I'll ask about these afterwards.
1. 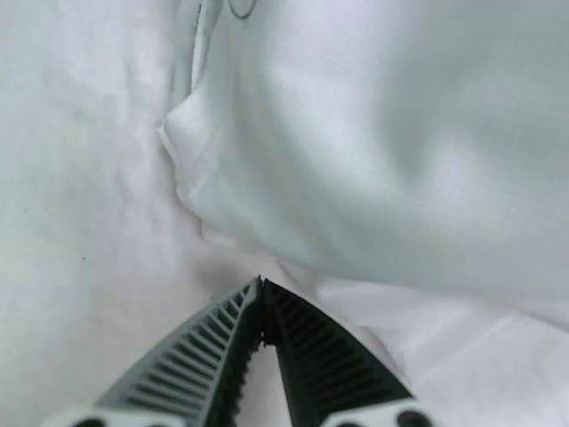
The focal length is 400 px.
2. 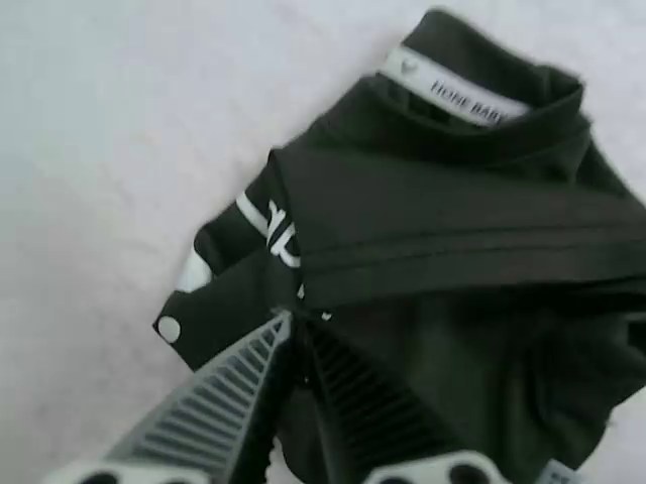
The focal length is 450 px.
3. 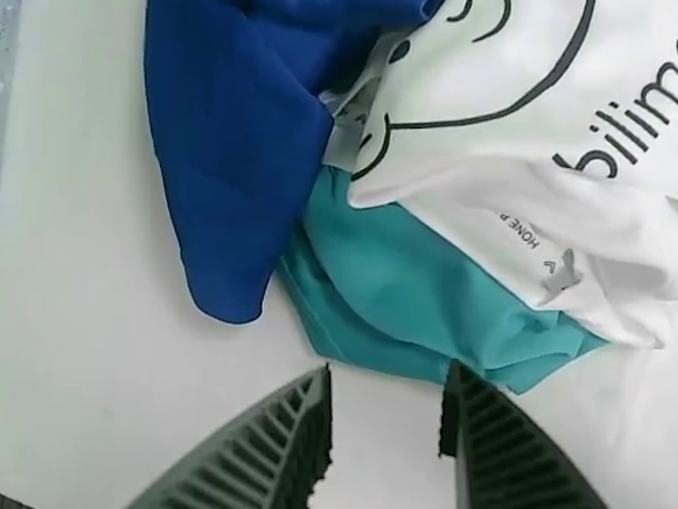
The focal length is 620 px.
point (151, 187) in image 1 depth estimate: 6.5 in
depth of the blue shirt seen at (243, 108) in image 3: 9.8 in
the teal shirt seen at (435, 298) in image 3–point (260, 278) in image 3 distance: 3.1 in
